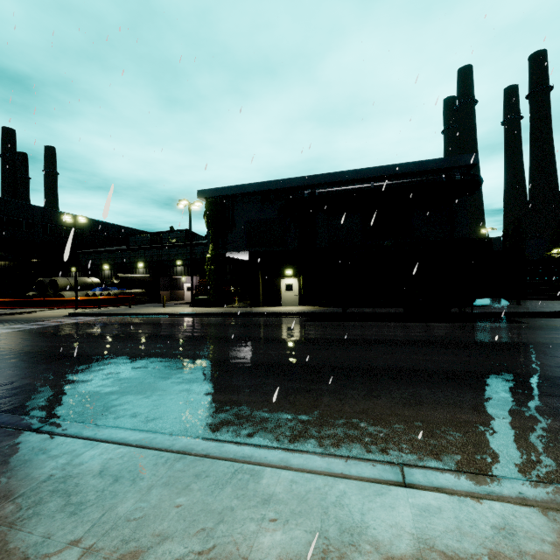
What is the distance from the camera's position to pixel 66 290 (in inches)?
1351

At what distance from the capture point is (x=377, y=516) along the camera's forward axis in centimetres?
243

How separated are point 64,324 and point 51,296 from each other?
19.7 metres

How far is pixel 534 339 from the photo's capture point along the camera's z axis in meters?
10.1

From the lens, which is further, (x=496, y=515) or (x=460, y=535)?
(x=496, y=515)

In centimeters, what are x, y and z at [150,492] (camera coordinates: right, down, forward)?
(-130, 213, 281)

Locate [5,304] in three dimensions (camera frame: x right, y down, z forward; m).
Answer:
(-32.76, 2.87, 33.44)

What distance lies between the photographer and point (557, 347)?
884 cm

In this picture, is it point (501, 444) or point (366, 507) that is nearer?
point (366, 507)

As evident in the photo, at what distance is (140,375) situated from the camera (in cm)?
736

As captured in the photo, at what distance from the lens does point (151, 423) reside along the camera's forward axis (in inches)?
187

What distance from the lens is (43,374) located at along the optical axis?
7.70m

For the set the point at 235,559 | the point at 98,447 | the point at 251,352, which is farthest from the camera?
the point at 251,352

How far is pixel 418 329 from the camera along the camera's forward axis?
1280cm

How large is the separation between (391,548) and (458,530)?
605 millimetres

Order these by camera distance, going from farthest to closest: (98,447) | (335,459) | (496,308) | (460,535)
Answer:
1. (496,308)
2. (98,447)
3. (335,459)
4. (460,535)

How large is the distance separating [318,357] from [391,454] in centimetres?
490

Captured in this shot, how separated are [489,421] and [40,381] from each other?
9.81 m

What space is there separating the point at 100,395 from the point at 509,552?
6944mm

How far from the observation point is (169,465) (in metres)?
3.21

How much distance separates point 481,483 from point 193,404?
4584 millimetres

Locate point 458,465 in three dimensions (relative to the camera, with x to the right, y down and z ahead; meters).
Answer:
(2.20, 2.29, 3.46)
